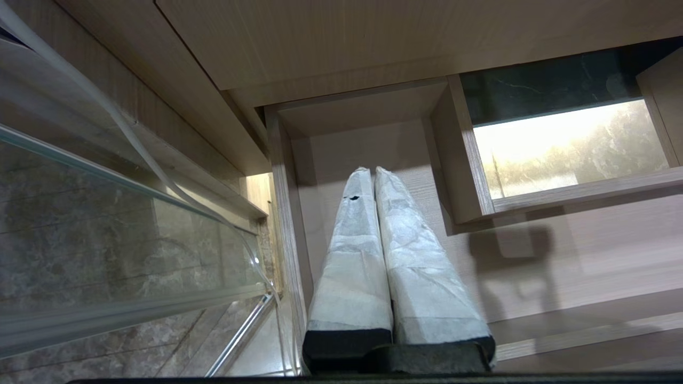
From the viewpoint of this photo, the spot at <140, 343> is 75.3 cm away.
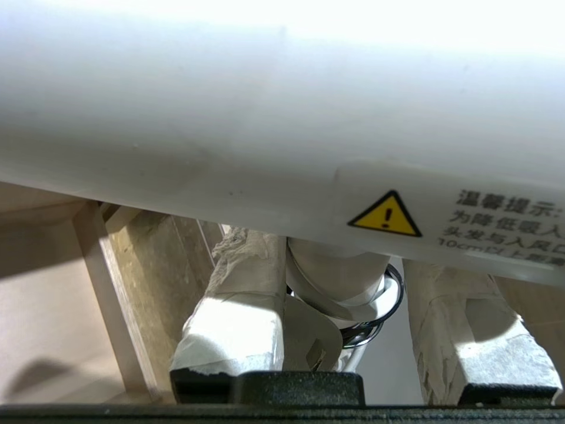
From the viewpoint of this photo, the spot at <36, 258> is 73.7 cm away.
